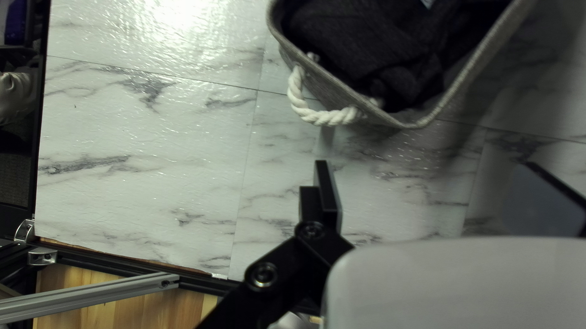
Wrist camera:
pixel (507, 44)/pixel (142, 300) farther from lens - Pixel (142, 300)
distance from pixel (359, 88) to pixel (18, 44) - 49.3 centimetres
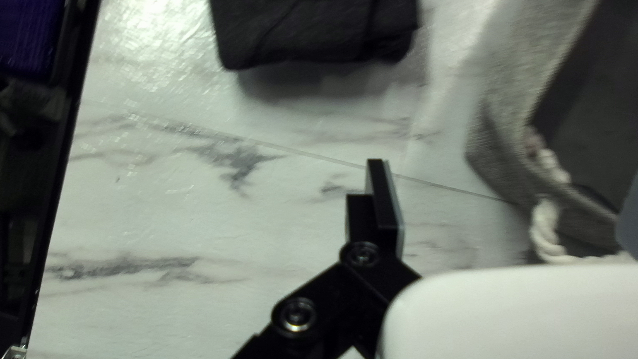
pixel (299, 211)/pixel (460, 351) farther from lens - Pixel (299, 211)
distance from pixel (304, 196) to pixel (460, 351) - 34.9 centimetres
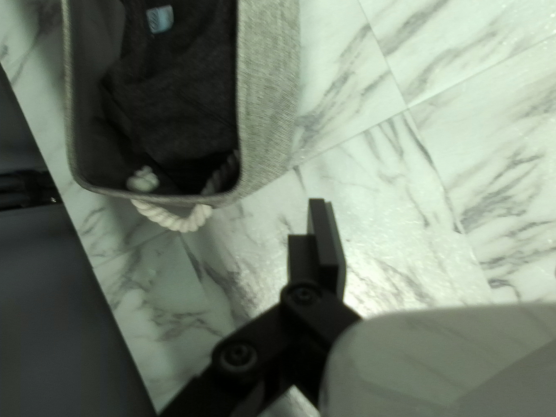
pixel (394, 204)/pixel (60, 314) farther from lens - Pixel (60, 314)
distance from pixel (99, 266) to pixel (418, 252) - 42.5 centimetres
